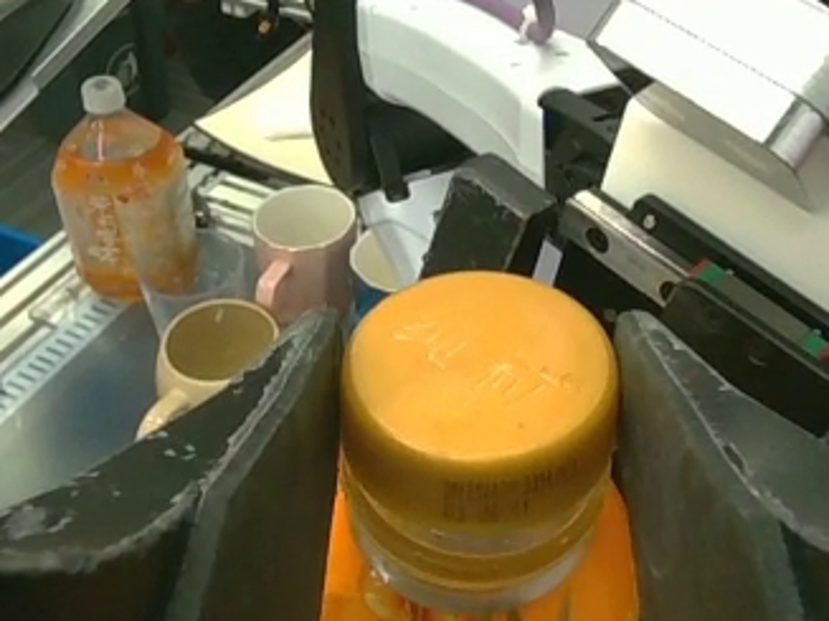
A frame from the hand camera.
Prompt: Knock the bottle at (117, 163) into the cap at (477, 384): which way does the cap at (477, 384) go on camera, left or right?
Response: right

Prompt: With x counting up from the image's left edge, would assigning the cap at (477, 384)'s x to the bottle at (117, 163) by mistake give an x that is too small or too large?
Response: too large

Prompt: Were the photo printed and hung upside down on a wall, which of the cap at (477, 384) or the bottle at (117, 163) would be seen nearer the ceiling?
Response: the cap

